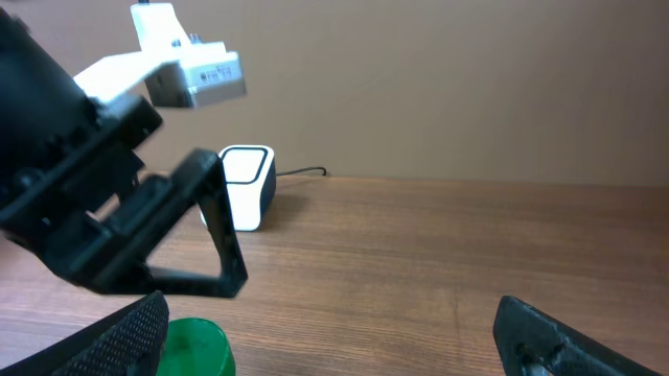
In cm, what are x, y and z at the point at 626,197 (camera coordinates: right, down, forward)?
(47.3, 1.7, 53.7)

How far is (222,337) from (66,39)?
67.3 centimetres

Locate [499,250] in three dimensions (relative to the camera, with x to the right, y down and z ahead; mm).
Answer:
(212, 79, 426)

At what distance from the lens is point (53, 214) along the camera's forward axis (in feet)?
0.378

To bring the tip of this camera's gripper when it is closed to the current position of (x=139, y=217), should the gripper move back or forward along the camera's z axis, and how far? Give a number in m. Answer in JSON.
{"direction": "forward", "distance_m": 0.027}

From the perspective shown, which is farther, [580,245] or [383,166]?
[383,166]

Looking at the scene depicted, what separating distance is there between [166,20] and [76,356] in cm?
16.1

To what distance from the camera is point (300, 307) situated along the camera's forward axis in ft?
1.141

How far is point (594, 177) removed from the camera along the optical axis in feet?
1.881

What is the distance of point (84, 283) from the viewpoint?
0.113 meters

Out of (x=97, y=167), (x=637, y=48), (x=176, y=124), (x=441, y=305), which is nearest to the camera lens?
(x=97, y=167)

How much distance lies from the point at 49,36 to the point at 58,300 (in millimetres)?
511

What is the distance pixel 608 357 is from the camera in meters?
0.061

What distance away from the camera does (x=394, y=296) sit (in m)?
0.360

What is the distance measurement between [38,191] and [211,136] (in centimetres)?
56.4

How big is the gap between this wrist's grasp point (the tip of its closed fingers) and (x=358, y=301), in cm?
27.3

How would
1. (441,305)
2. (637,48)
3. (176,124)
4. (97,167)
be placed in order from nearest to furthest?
(97,167) → (441,305) → (637,48) → (176,124)

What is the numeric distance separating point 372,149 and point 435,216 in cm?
17.7

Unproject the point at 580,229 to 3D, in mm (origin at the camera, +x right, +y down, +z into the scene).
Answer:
(343, 58, 462)

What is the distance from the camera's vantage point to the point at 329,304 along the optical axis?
35.1cm

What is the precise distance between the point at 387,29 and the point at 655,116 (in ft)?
1.425

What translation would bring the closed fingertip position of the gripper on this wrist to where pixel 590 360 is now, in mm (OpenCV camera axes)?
(48, -3, -33)

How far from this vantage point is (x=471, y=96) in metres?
0.546

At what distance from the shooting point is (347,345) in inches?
12.03

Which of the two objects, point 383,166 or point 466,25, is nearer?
point 466,25

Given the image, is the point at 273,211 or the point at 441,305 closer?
the point at 441,305

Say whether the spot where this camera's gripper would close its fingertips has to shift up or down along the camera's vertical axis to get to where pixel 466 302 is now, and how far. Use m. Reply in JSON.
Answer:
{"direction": "down", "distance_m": 0.084}
